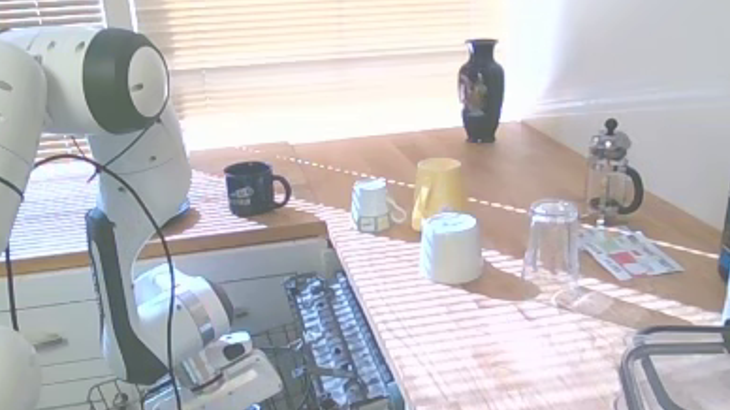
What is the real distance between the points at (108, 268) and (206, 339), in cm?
18.0
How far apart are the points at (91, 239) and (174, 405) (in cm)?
33.1
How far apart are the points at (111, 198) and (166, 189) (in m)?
0.064
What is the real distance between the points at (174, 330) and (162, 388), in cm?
18.2
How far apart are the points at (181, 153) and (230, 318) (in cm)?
25.6
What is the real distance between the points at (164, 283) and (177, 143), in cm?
23.3
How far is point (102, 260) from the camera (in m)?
0.887
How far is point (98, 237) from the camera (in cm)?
87.7
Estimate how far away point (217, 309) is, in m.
1.006
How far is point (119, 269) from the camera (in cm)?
89.8
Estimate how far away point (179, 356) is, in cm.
98.5
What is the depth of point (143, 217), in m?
0.880
